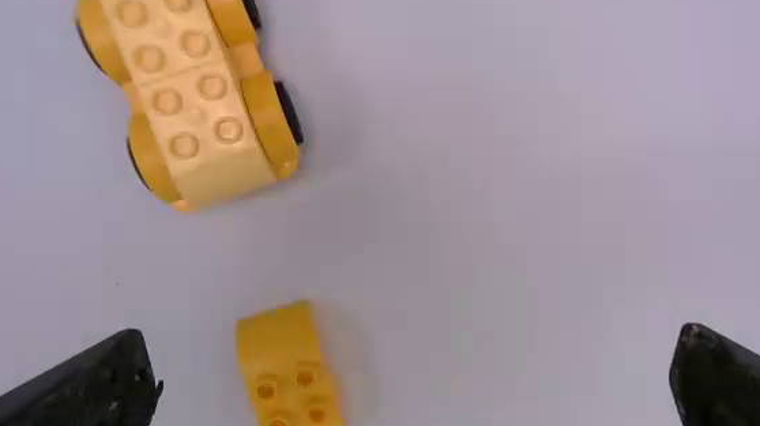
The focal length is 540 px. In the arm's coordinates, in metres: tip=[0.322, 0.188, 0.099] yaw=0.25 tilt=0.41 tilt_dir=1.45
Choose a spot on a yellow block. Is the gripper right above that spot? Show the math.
Yellow block: at (288, 374)
Where the gripper would land: (363, 223)
Gap right in the picture ≈ -0.032 m
Gap up in the picture ≈ -0.056 m
Picture right, in the arm's axes = (cos(yaw), sin(yaw)) = (cos(0.25), sin(0.25)) = (0.969, 0.247)
Picture up, in the arm's axes = (-sin(yaw), cos(yaw)) = (-0.247, 0.969)
Move = gap right · picture right + gap up · picture up = -0.032 · (0.969, 0.247) + (-0.056) · (-0.247, 0.969) = (-0.017, -0.062) m
Target = tip + move = (0.322, 0.188) + (-0.017, -0.062) = (0.305, 0.126) m
Distance to move = √((-0.017)² + (-0.062)²) = 0.064 m
Lined up (within 0.02 m)? 0.064 ≥ 0.02, so no
